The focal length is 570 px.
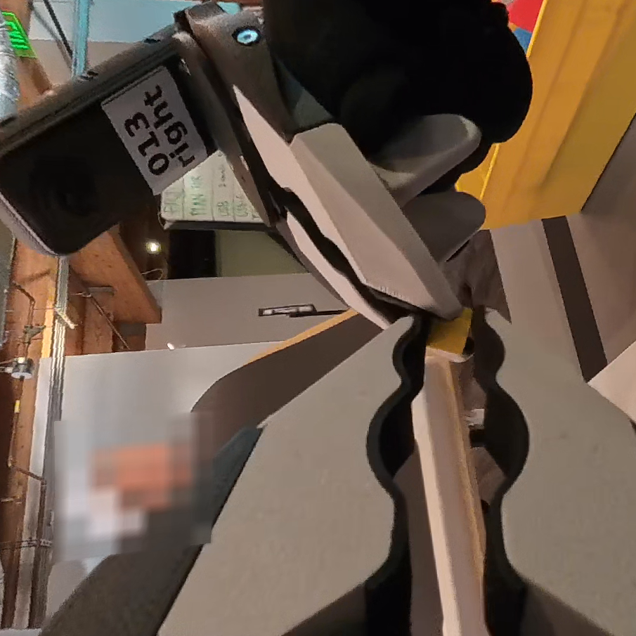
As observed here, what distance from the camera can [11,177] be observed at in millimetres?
221

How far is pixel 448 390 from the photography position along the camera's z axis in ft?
1.140

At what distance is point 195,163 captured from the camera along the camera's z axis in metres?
0.263

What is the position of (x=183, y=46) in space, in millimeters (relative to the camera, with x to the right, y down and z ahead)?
(-39, -89, 220)

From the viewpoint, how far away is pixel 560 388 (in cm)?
9.5

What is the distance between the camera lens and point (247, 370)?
0.505 metres

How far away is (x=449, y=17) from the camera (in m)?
0.192

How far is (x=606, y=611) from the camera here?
0.056 m

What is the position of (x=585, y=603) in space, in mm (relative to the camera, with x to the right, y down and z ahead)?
(31, 34, 58)

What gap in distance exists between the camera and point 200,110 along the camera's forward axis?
0.254m

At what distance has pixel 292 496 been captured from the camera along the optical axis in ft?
0.269
